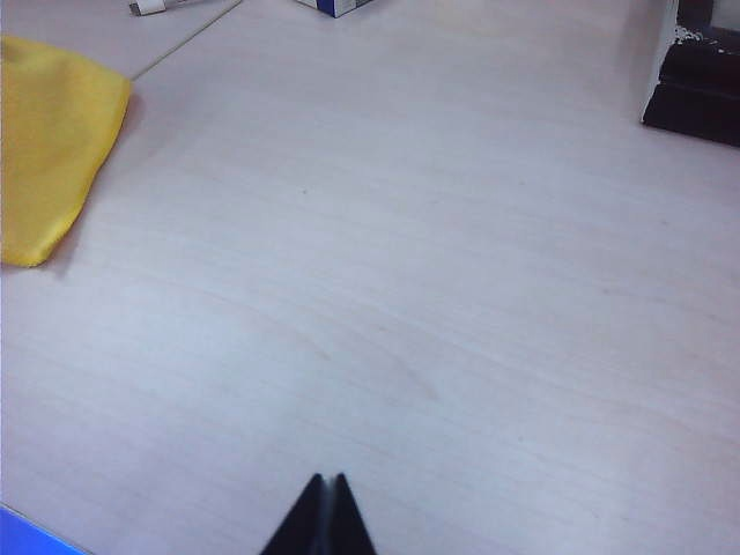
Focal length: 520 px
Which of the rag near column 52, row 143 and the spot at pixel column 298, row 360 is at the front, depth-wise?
spot at pixel column 298, row 360
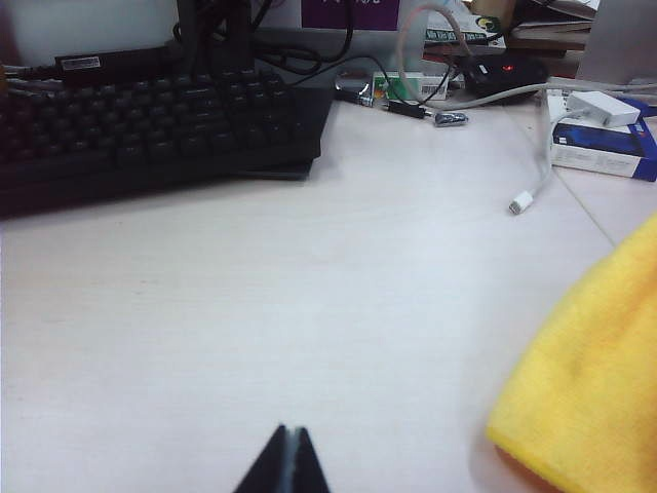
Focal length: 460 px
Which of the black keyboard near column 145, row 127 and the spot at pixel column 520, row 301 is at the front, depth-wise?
spot at pixel column 520, row 301
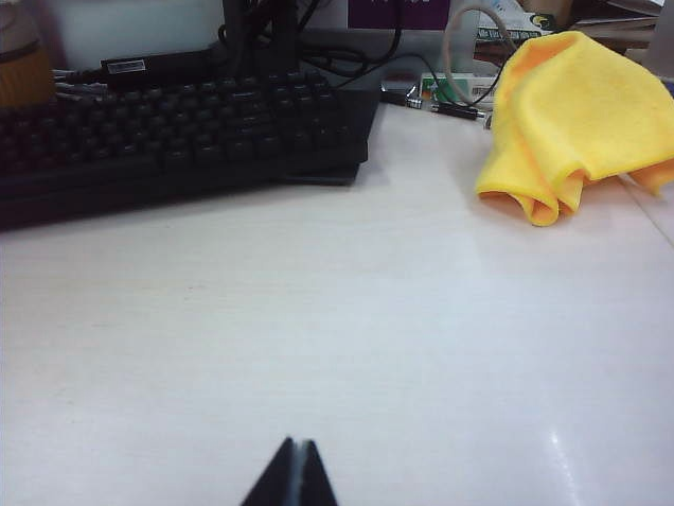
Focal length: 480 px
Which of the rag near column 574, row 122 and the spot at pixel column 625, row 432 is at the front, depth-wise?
spot at pixel column 625, row 432
